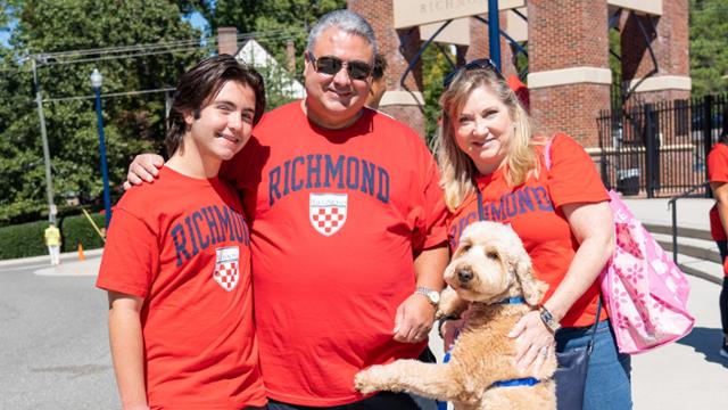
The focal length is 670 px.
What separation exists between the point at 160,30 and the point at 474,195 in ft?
125

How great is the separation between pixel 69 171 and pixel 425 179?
32.8 m

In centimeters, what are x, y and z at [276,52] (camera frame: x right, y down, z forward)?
(-606, -1057, 4638)

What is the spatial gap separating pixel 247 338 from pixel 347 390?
45cm

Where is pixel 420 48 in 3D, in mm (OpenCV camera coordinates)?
(2044, -5677, 24188)

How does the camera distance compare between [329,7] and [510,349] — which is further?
[329,7]

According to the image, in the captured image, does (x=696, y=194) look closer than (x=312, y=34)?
No

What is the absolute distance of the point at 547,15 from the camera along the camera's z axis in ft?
65.6

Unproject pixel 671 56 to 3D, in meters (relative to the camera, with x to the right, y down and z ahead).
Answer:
(10.50, -5.06, 22.73)

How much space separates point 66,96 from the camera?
3266 cm

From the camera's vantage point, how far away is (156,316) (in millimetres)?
2416

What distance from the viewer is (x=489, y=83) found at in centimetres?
287

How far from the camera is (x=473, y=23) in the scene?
30844mm

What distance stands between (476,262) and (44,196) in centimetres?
3369

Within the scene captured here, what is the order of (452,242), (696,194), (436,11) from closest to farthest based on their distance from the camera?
(452,242) < (696,194) < (436,11)

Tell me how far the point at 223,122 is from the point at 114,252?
0.62 meters

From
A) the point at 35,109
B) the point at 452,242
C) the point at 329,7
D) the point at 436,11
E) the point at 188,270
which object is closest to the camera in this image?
the point at 188,270

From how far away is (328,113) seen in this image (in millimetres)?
2764

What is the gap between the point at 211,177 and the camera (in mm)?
2623

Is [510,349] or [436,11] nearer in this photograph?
[510,349]

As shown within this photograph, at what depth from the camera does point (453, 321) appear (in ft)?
9.59

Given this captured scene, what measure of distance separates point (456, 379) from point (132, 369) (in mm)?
1238

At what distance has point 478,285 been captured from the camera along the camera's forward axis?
2.61m
